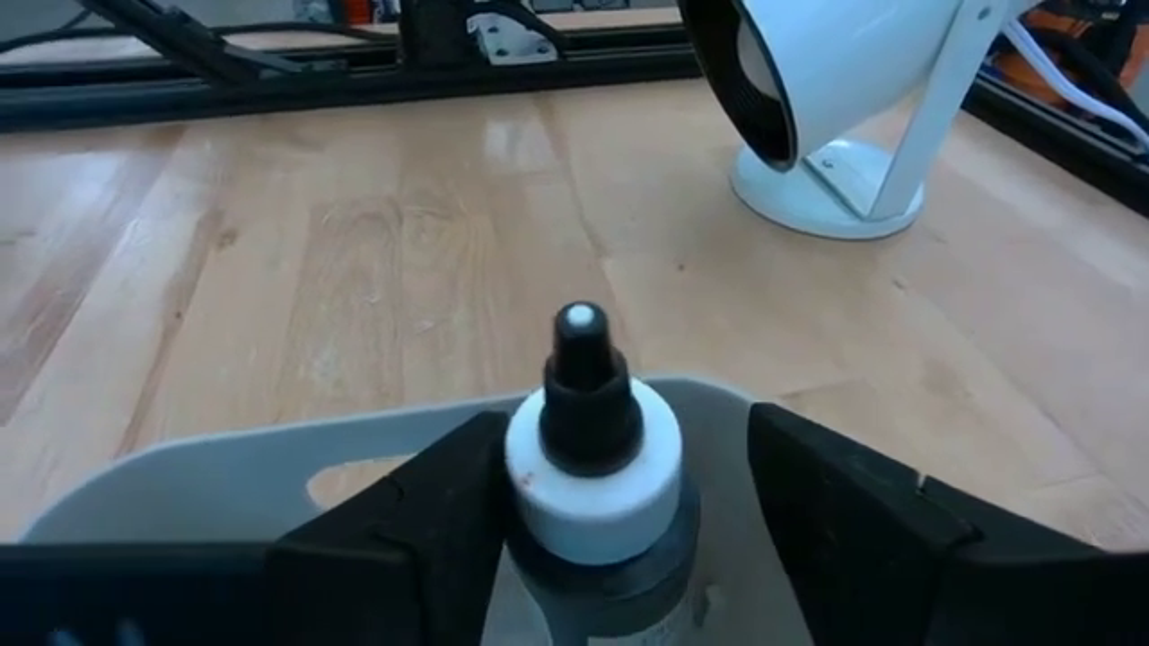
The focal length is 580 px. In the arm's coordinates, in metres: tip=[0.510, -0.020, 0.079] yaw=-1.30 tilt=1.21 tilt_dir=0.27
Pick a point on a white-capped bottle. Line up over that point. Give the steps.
White-capped bottle: pixel (589, 447)
Spot straight below the gripper: (619, 616)
Offset right in the image ≈ -0.009 m
Offset up in the image ≈ -0.019 m (measured in the arm's xy plane; from this camera angle, the point appears above the landing spot)
Image right, in the arm's axes = (cos(yaw), sin(yaw)) = (cos(-1.30), sin(-1.30)) = (0.267, -0.964)
Image up, in the arm's axes = (-sin(yaw), cos(yaw)) = (0.964, 0.267)
Move = offset right · image right + offset up · image up = -0.009 · (0.267, -0.964) + (-0.019) · (0.964, 0.267) = (-0.021, 0.004) m
Goal = tip + move = (0.510, -0.020) + (-0.021, 0.004) = (0.489, -0.016) m
Distance to move = √((-0.021)² + 0.004²) = 0.021 m
Lined up before moving (within 0.02 m)? 0.021 ≥ 0.02, so no
